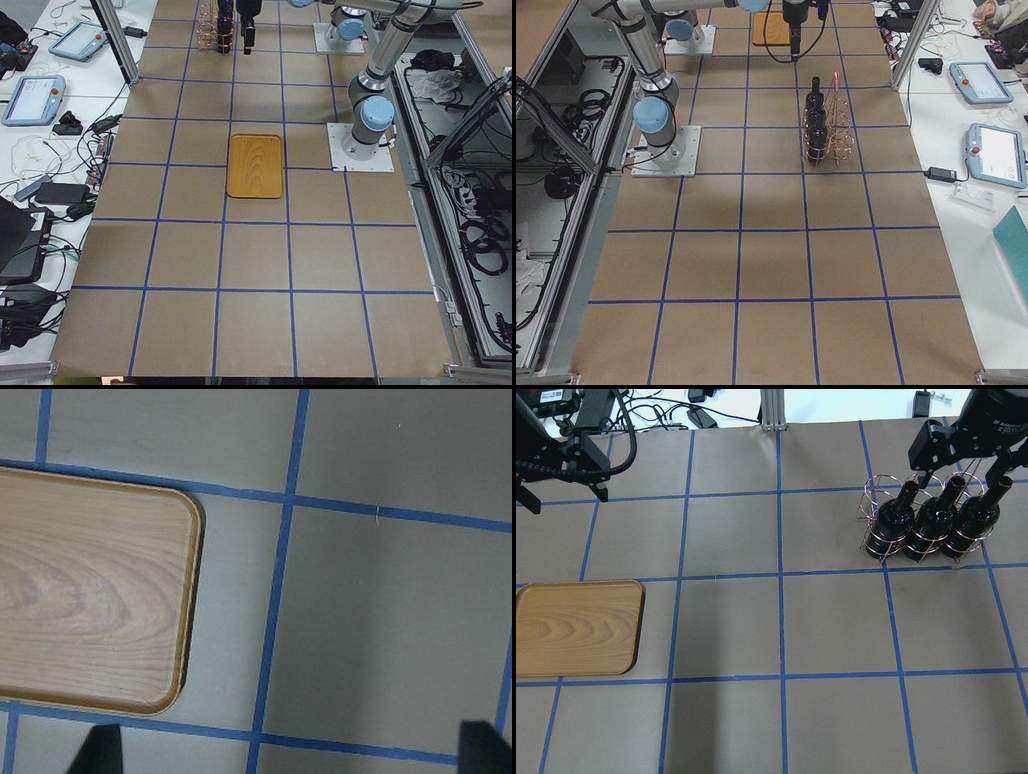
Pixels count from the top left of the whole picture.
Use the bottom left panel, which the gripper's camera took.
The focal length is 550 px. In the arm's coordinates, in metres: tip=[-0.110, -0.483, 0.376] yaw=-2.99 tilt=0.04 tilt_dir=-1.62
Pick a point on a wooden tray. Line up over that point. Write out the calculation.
Wooden tray: pixel (26, 583)
Going straight down, the gripper lands at: (253, 571)
Offset right in the image ~ -0.221 m
Offset up in the image ~ -0.009 m
Image right, in the arm's axes = (cos(yaw), sin(yaw)) = (cos(-2.99), sin(-2.99)) = (-0.989, -0.151)
Image up, in the arm's axes = (-sin(yaw), cos(yaw)) = (0.151, -0.989)
Move = offset right * image right + offset up * image up = -0.221 * (-0.989, -0.151) + (-0.009) * (0.151, -0.989) = (0.217, 0.042) m
Target = tip + move = (-0.110, -0.483) + (0.217, 0.042) = (0.107, -0.441) m
Length of the move = sqrt(0.217**2 + 0.042**2) = 0.221 m
Lined up to begin with (within 0.02 m)? 0.221 >= 0.02, so no
